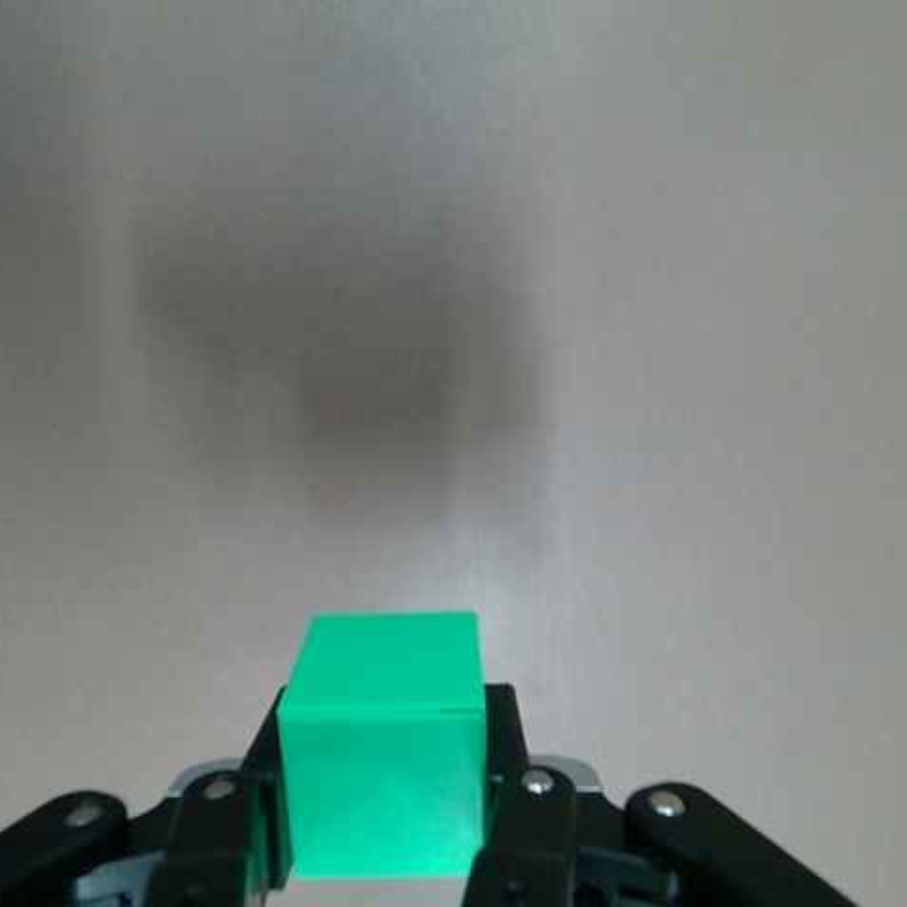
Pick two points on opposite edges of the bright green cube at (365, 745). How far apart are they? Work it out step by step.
True size ~ 3.4 cm
Endpoints: (283, 748), (485, 743)
Size in pixels = sqrt((485 - 283)**2 + (748 - 743)**2) = 202 px
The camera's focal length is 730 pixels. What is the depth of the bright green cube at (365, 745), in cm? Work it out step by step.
Distance = focal length * true size / size in pixels = 730 * 3.4 / 202 = 12.3 cm
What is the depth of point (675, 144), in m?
0.26
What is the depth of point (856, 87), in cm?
26.3
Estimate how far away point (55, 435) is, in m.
0.27
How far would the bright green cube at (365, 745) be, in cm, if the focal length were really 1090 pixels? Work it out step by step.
Distance = focal length * true size / size in pixels = 1090 * 3.4 / 202 = 18.3 cm
